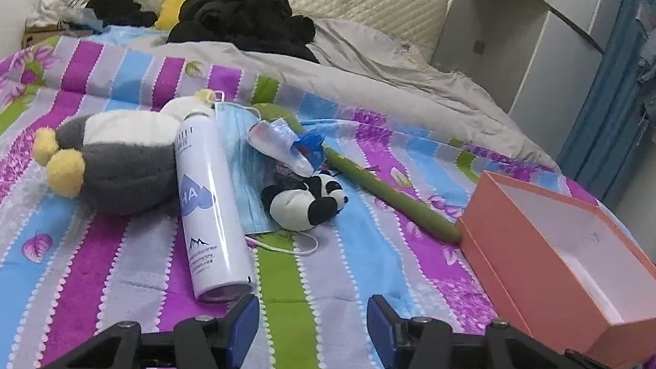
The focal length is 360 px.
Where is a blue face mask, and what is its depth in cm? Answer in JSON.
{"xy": [252, 170], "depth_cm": 46.8}
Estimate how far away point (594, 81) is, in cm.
185.1
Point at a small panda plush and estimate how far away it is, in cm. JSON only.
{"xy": [300, 204], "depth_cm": 43.1}
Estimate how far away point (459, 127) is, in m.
0.856
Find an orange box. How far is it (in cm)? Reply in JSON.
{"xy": [557, 270], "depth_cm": 32.6}
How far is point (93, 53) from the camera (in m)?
0.610
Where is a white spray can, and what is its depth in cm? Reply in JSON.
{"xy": [215, 240], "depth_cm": 32.6}
